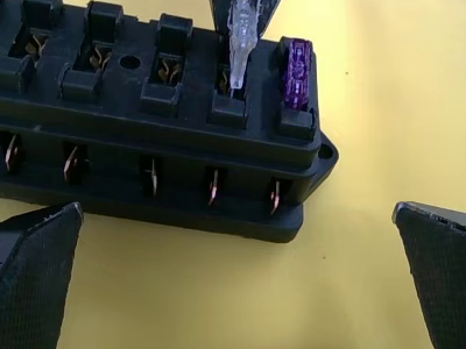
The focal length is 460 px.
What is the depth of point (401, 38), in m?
0.171
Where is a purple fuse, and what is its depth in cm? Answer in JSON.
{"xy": [301, 48], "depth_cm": 10.5}
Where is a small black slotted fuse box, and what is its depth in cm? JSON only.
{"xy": [47, 101], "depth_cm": 9.5}
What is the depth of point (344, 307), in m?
0.107
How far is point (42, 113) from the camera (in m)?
0.096
